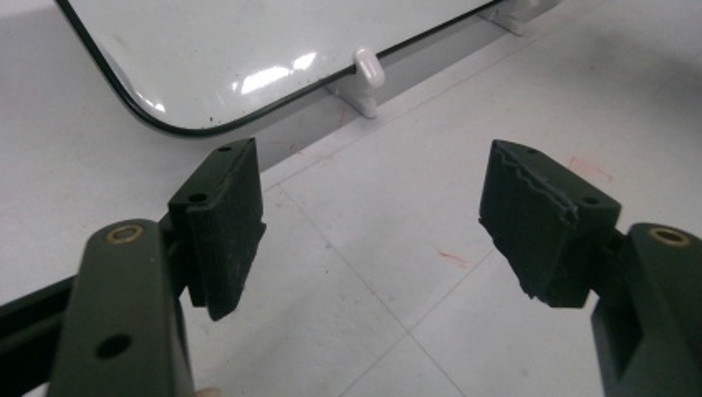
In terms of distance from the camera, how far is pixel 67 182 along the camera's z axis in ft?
0.555

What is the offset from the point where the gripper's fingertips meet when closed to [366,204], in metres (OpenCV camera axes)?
(0.003, 0.007, 0.072)

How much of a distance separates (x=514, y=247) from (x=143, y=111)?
0.142 m

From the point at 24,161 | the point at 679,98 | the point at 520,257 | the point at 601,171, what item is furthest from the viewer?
the point at 679,98

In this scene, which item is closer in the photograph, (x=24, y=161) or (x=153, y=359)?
(x=153, y=359)

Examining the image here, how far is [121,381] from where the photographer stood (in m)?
0.047

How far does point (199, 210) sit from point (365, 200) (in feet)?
0.368

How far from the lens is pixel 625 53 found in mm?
295

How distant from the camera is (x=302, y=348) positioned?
13.7 centimetres

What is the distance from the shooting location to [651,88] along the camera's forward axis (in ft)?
0.884

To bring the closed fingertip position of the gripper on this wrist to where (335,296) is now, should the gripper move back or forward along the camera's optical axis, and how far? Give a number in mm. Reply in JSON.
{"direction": "forward", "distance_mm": 43}

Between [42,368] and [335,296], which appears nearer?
[42,368]

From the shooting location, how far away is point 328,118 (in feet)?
0.699

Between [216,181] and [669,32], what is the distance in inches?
16.88

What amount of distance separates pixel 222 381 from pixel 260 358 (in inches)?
0.58

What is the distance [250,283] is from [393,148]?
0.107m

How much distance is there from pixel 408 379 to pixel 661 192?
18.9 cm

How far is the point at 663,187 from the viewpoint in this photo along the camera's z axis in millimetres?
210

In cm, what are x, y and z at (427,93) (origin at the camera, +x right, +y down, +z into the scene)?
(5.0, -6.9, 23.6)

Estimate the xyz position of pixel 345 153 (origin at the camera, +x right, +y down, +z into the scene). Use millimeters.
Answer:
(-3, -25, 198)

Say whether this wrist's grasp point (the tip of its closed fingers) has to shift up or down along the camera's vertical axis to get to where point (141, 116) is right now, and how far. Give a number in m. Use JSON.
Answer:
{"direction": "up", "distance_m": 0.028}

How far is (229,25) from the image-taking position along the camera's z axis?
0.158m

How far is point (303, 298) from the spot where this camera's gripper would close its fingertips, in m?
0.066

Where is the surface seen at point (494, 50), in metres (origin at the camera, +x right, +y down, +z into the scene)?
(0.110, -0.114, 0.275)

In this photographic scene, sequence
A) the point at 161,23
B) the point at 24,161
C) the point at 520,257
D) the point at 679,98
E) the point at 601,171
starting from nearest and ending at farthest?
the point at 520,257 < the point at 161,23 < the point at 24,161 < the point at 601,171 < the point at 679,98

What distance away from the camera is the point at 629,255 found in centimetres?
6.8

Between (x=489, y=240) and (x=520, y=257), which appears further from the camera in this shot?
(x=489, y=240)
